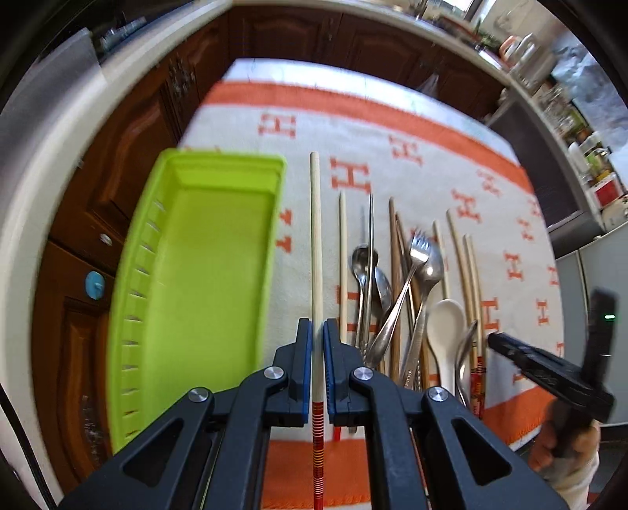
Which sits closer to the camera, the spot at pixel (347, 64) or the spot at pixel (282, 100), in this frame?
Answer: the spot at pixel (282, 100)
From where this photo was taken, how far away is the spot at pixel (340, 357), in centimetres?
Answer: ~8.5 centimetres
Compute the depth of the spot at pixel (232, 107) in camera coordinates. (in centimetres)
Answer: ~26.4 centimetres
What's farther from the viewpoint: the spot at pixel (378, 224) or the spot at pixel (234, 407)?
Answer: the spot at pixel (378, 224)
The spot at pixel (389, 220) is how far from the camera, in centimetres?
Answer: ~24.5 centimetres
